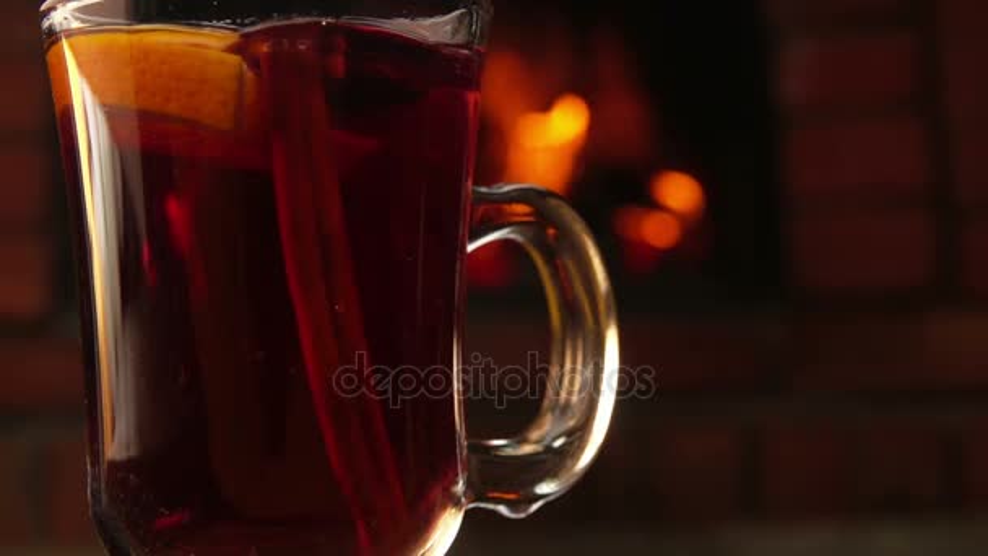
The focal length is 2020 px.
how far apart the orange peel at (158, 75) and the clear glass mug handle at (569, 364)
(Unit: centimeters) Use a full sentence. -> Measured in 3D, the distance from the orange peel at (158, 75) to the clear glass mug handle at (569, 364) is 9.8 cm.
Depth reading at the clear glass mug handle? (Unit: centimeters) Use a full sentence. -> The estimated depth of the clear glass mug handle from the camera is 38.7 cm.
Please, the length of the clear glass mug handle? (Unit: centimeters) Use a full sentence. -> End to end, the clear glass mug handle spans about 5.9 cm.
